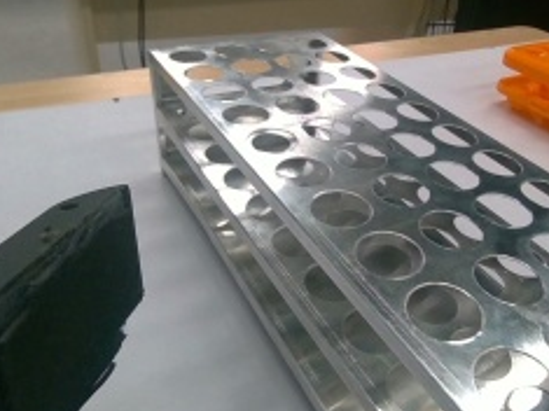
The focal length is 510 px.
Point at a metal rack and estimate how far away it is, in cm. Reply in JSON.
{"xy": [442, 262], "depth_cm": 13.8}
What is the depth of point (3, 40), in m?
2.270
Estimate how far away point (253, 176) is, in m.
0.172
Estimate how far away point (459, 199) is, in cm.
16.5
